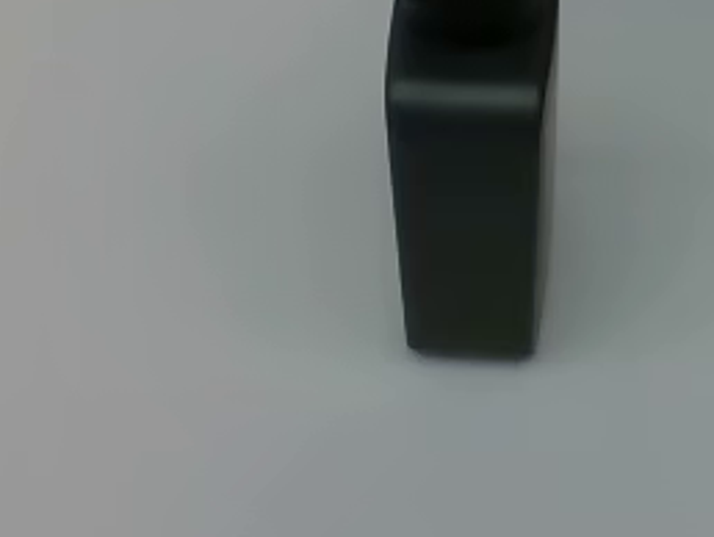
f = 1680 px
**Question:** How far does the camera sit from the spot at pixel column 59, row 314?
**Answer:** 45.1 centimetres

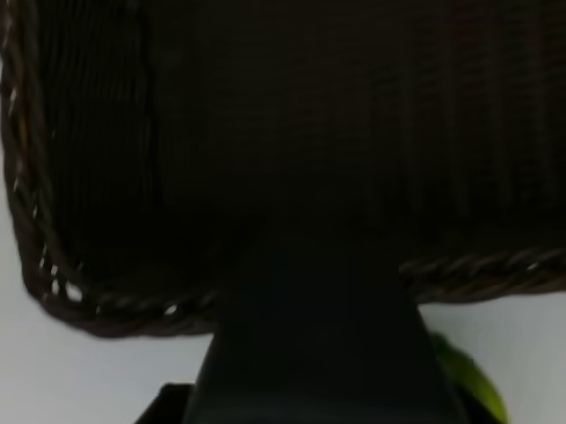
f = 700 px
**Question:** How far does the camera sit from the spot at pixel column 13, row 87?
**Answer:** 24.0 centimetres

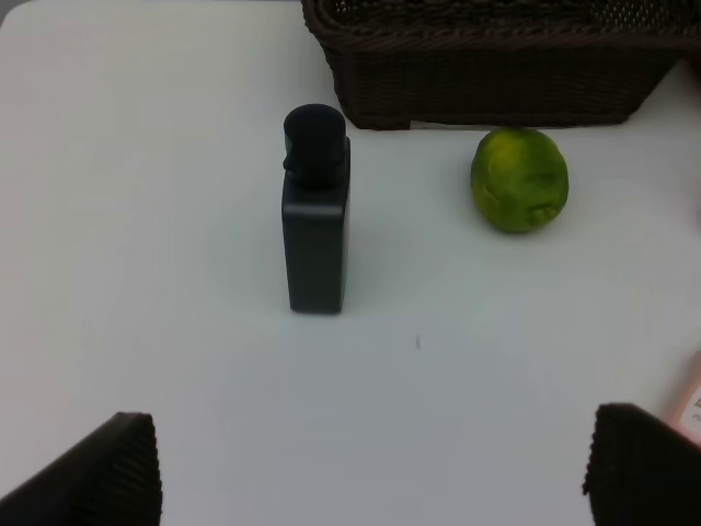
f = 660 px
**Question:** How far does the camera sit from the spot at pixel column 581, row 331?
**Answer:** 43.5 centimetres

